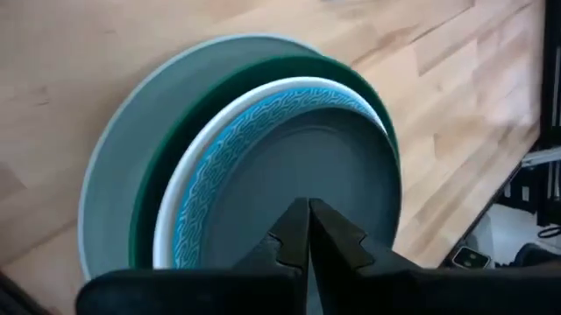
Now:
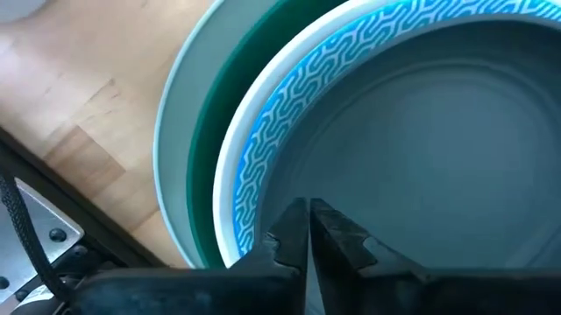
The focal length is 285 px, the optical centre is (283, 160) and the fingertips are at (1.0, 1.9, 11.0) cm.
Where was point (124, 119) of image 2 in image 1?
[46, 128]
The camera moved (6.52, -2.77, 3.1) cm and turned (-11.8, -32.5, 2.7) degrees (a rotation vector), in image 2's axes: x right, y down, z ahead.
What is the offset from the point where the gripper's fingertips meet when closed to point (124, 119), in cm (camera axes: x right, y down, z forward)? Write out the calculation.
In image 1: (46, 128)
Lens distortion: small
With the camera's turn undone = (46, 128) rotated by (11.8, 32.5, -2.7) degrees = (241, 86)
Parallax in x = 241 − 124 = 117 px
Pixels from centre = 241 − 283 = -42 px
Depth = (focal length × move right − pixels from centre × move ahead) / parallax = (285 × 6.52 − (-42) × 3.1) / 117 = (1858.2 − (-130.2)) / 117 = 1988.4 / 117 = 17.0 cm
Right of the camera = (x − centre x) × depth / focal length = (124 − 283) × 17.0 / 285 = -9.5 cm
Down from the camera = (y − centre y) × depth / focal length = (119 − 160) × 17.0 / 285 = -2.4 cm
Offset = (right, down, depth) − fingertips = (-9.5, -2.4, 17.0) − (1.0, 1.9, 11.0) = (-10.5, -4.3, 6.0) cm
Between the fingers? no
